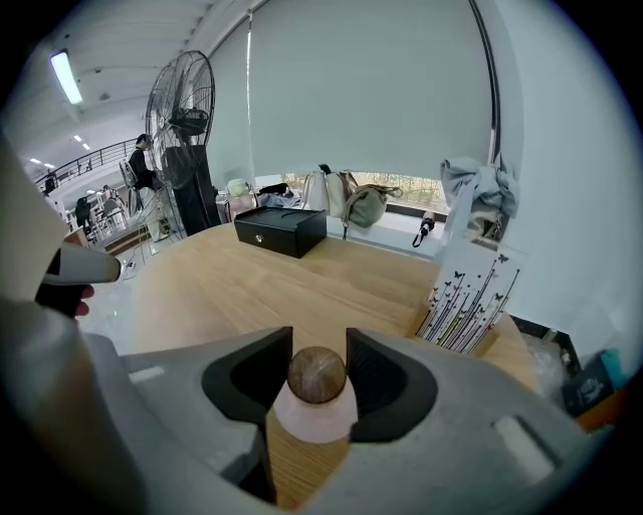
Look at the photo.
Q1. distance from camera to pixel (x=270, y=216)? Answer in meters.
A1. 0.422 metres

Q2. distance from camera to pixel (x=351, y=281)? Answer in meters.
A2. 0.276 metres

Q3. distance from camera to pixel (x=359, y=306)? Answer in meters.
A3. 0.225 metres

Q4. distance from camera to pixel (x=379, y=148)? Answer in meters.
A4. 0.725 metres

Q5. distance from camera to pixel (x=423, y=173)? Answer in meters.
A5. 0.673 metres

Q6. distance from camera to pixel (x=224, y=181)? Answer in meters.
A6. 1.578 metres

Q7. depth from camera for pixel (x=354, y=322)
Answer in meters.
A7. 0.202 metres

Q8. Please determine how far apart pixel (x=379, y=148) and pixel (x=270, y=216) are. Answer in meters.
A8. 0.749 metres

